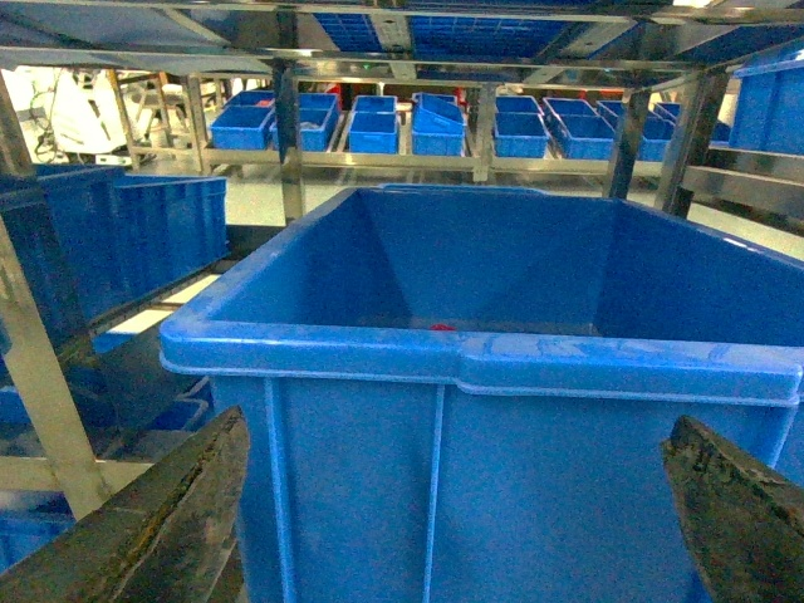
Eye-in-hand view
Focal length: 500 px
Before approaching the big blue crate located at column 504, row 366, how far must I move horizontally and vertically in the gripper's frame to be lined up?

It's 2.3 cm right and 3.5 cm down in the gripper's frame.

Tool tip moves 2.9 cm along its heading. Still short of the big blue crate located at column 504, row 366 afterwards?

yes

